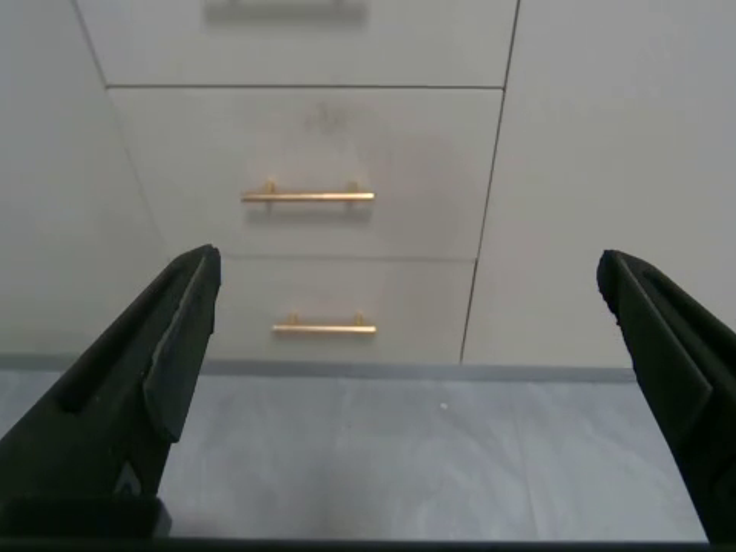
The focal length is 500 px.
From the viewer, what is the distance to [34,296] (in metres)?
0.745

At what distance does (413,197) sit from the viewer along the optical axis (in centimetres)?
59.2

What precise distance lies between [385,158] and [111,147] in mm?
304

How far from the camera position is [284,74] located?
49.4 cm

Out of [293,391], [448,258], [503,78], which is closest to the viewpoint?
[503,78]

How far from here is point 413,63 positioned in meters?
0.484

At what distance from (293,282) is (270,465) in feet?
0.996

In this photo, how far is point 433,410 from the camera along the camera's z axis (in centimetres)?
83.4

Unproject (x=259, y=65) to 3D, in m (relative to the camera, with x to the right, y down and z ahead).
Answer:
(-0.106, -0.206, 0.487)

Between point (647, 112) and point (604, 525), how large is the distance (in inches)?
22.04

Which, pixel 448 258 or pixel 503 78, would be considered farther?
pixel 448 258

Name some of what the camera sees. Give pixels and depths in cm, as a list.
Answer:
- drawers (302, 169): 57.0 cm

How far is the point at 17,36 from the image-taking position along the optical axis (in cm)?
47.3

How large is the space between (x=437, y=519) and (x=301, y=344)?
330 millimetres

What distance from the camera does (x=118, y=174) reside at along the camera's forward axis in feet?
1.901

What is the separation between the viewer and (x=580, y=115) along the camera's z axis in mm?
517

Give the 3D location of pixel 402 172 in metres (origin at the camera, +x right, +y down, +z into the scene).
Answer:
(0.039, -0.118, 0.571)

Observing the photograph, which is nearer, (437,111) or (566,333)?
(437,111)
